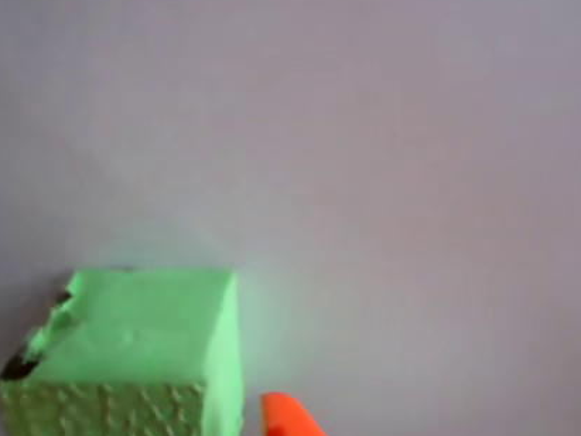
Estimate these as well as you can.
[request] Find the distance between the green block at column 125, row 408 and the camera. [cm]
[reply] Approx. 6.1 cm.
[request] What's the depth of the point at column 238, row 363 in this frame (cm)?
[reply] Approx. 9.4 cm.
[request] What's the range from the camera to the point at column 4, row 211 (cm)?
[reply] Approx. 8.8 cm.
[request] which of the point at column 441, row 31 and the point at column 580, row 423 does the camera see from farther away
[reply] The point at column 580, row 423.
[request] how far is it the point at column 516, row 248 to the green block at column 125, row 408
[cm]
[reply] Approx. 6.1 cm.
[request] The point at column 417, row 242 is how far from the camera (cm)?
[reply] Approx. 8.1 cm.
[request] How far would I have to move to get from the point at column 238, row 363 to the point at column 4, row 211 in a straight line (cm)?
[reply] Approx. 5.2 cm.
